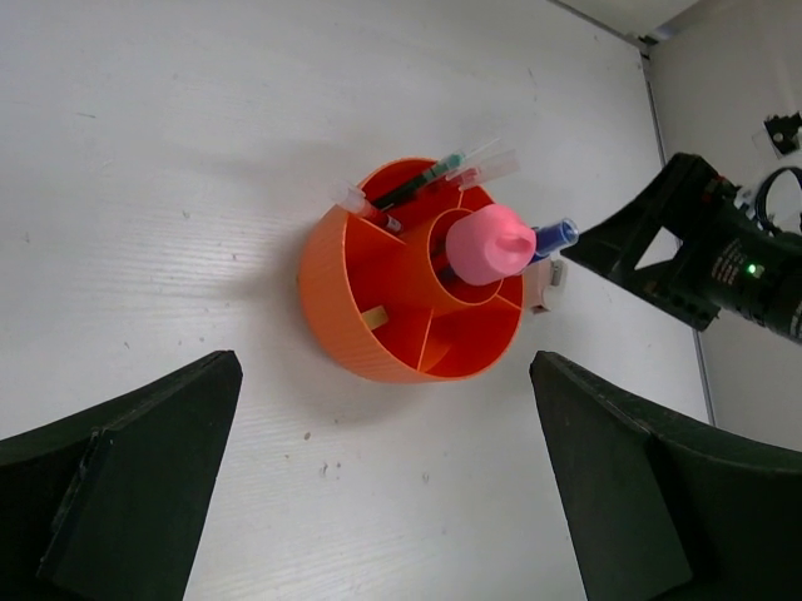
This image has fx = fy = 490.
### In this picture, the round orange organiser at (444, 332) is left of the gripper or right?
Right

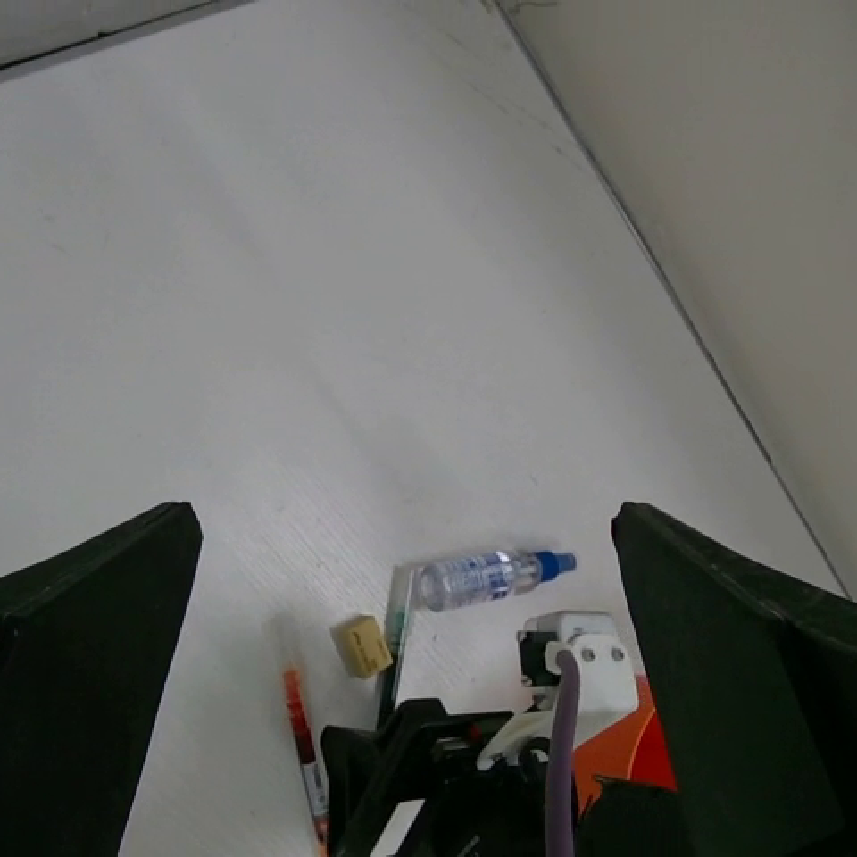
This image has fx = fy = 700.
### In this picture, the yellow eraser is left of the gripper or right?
Left

